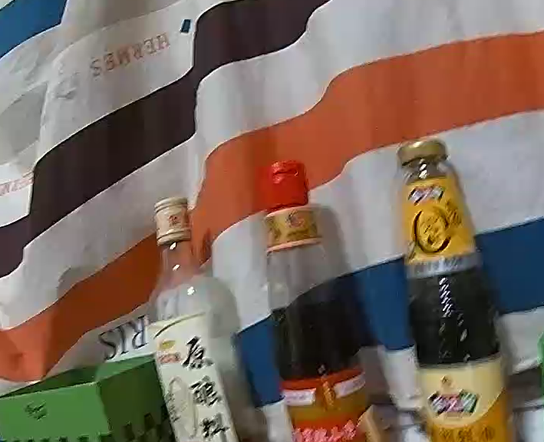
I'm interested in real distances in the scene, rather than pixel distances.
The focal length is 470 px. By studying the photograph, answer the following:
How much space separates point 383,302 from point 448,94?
0.16m

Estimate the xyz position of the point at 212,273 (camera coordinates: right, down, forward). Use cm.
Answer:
(-4.9, 4.1, 38.5)

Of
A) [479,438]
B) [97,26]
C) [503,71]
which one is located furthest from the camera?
[97,26]

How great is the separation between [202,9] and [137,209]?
195 millimetres

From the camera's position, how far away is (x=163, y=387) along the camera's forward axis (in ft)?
1.26

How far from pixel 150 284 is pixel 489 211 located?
334 millimetres

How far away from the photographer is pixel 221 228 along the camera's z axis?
38.1cm

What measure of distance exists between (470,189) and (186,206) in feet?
0.72

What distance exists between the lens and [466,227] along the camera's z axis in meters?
0.28

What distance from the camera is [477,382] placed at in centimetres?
25.4

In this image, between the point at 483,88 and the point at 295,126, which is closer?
the point at 483,88

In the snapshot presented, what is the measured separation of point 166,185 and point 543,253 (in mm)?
345

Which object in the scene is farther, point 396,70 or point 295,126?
point 295,126

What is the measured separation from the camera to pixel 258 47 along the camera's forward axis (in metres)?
0.39

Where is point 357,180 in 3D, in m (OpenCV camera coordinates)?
(0.059, -0.029, 0.332)

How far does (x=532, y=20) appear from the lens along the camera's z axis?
0.983ft

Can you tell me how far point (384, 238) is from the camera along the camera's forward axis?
12.57 inches

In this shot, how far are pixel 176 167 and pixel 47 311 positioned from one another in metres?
0.19

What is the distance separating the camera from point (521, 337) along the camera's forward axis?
11.87 inches

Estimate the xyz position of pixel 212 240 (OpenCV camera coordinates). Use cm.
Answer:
(-4.9, 1.5, 38.8)

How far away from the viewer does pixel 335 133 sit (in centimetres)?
34.8

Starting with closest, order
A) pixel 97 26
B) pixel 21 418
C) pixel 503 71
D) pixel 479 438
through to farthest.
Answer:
1. pixel 479 438
2. pixel 503 71
3. pixel 21 418
4. pixel 97 26
